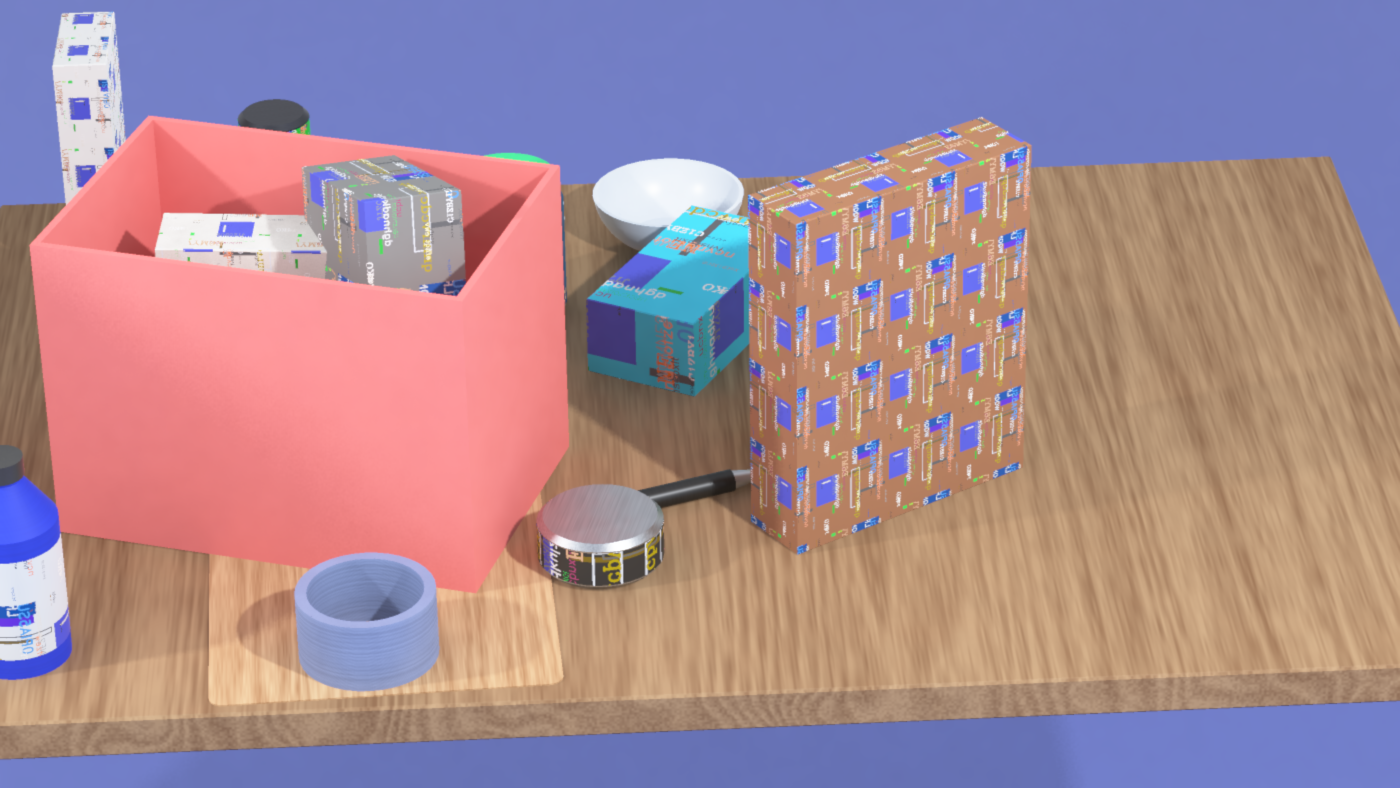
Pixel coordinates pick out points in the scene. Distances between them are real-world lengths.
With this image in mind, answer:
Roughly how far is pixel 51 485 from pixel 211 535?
0.155 m

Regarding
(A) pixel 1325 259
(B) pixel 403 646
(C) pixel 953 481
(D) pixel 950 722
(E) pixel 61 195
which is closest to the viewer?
(B) pixel 403 646

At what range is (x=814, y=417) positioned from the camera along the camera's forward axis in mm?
2845

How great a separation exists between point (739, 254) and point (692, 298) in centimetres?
7.5

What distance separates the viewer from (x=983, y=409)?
2.937m

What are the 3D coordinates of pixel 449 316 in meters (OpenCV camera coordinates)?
(-0.160, -0.050, 2.750)

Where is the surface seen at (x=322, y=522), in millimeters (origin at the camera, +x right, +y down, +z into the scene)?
(-251, 85, 2859)

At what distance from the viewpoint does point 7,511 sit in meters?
2.722

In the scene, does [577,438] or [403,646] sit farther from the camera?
[577,438]

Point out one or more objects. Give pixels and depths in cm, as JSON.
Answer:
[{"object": "box", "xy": [887, 332], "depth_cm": 285.3}]

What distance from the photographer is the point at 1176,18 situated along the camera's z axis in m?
5.737

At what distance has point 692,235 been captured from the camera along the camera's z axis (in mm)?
3166

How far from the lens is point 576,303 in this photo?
3202 millimetres

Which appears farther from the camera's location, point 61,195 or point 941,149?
point 61,195

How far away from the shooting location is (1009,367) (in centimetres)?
293.5

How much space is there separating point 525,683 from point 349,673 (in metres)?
0.113

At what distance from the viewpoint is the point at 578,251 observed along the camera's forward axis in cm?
327.5

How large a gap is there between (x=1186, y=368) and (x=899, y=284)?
34.6cm
